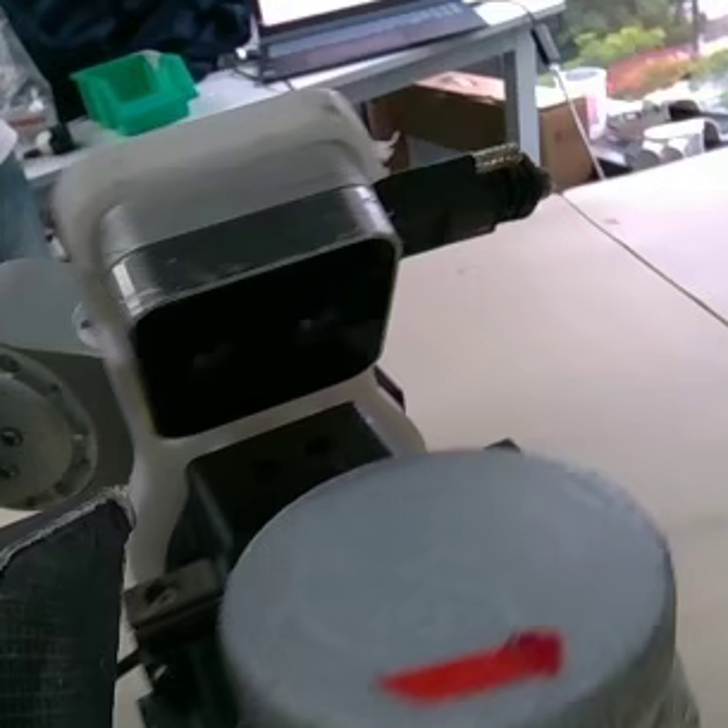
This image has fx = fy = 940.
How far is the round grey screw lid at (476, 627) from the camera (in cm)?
9.2
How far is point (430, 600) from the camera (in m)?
0.091
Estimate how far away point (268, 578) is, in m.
0.098
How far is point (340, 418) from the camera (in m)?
0.154
